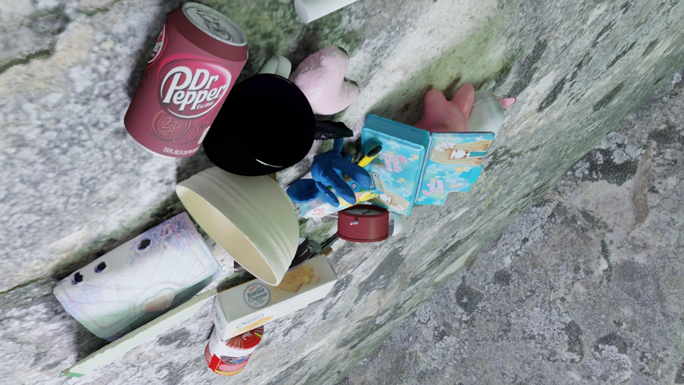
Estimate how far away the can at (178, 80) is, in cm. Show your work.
Opposite edges: (220, 12), (150, 151)
Real size: about 12.3 cm
Size in the image = sqrt((220 - 150)^2 + (151 - 12)^2) = 156 px
Focal length: about 490 px
Distance = focal length * real size / size in the image = 490 * 12.3 / 156 = 38.6 cm
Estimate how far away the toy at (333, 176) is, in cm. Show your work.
Opposite edges: (294, 202), (349, 155)
Real size: about 9.5 cm
Size in the image = sqrt((349 - 294)^2 + (202 - 155)^2) = 72 px
Distance = focal length * real size / size in the image = 490 * 9.5 / 72 = 64.7 cm
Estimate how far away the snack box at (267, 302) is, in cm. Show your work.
Opposite edges: (213, 321), (334, 270)
Real size: about 23.1 cm
Size in the image = sqrt((334 - 213)^2 + (321 - 270)^2) = 131 px
Distance = focal length * real size / size in the image = 490 * 23.1 / 131 = 86.4 cm
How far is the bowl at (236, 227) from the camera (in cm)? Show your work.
Opposite edges: (178, 183), (281, 279)
Real size: about 15.5 cm
Size in the image = sqrt((281 - 178)^2 + (279 - 183)^2) = 141 px
Distance = focal length * real size / size in the image = 490 * 15.5 / 141 = 53.9 cm
